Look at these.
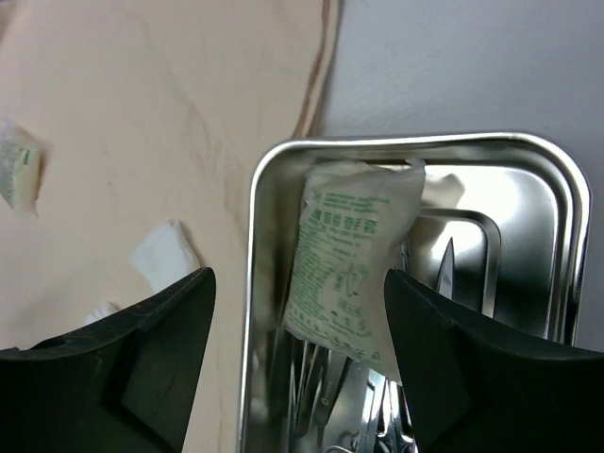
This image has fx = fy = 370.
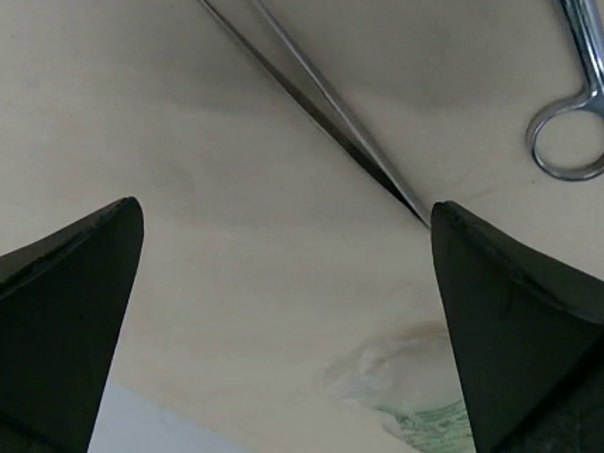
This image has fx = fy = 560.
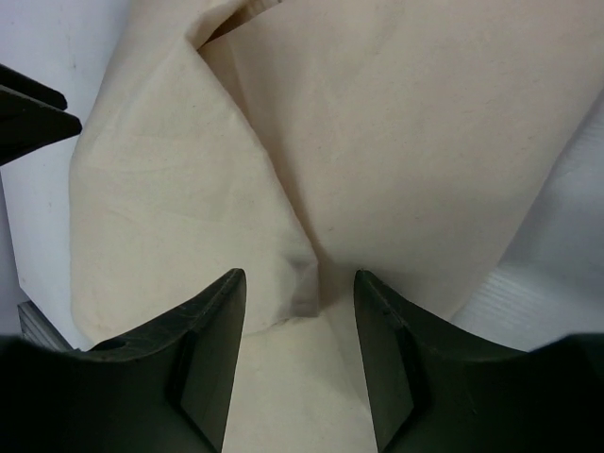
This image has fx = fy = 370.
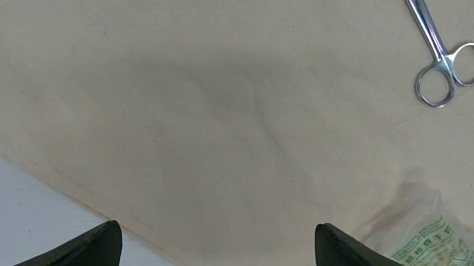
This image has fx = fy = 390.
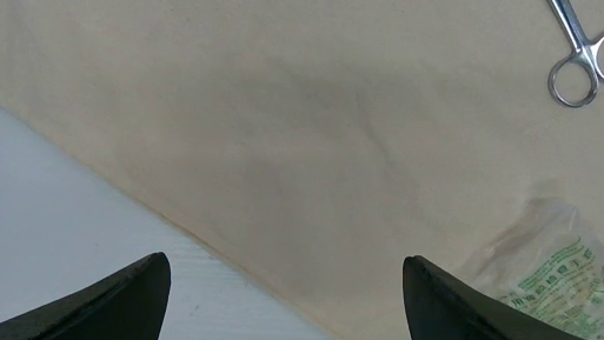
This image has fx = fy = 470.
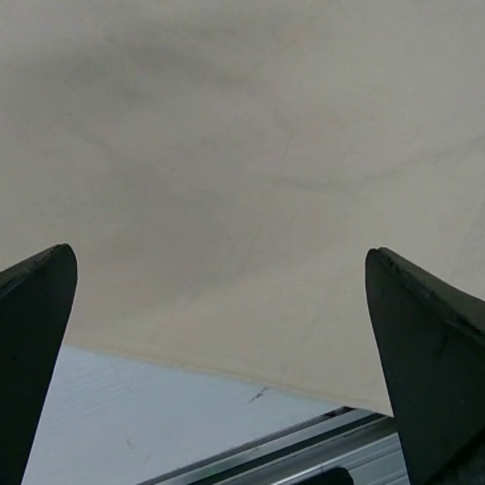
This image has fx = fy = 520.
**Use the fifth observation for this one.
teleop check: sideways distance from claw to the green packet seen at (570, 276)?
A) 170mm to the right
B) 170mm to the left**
A

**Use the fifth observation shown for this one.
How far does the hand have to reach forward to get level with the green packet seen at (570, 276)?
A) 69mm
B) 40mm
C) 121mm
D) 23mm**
A

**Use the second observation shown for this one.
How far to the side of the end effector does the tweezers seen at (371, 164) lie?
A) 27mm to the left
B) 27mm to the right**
B

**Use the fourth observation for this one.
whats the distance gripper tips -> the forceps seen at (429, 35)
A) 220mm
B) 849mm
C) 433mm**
A

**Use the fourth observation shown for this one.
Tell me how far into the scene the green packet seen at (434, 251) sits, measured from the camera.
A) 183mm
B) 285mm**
B

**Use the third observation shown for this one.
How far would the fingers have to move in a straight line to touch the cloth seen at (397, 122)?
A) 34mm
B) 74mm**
B

